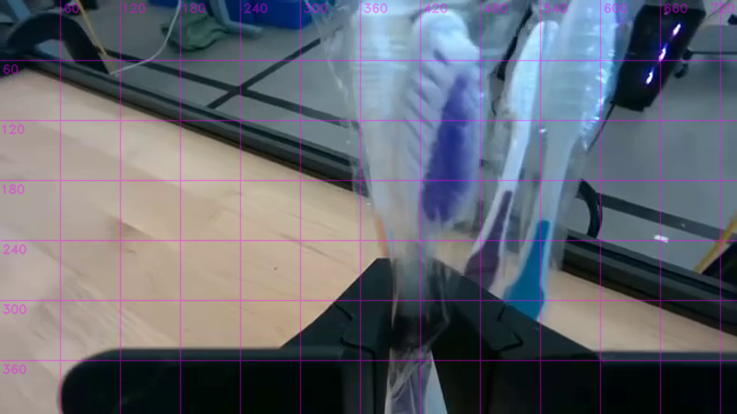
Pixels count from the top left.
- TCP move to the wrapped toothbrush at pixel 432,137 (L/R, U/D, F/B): Right: 0.3 cm, up: 4.2 cm, back: 1.6 cm.
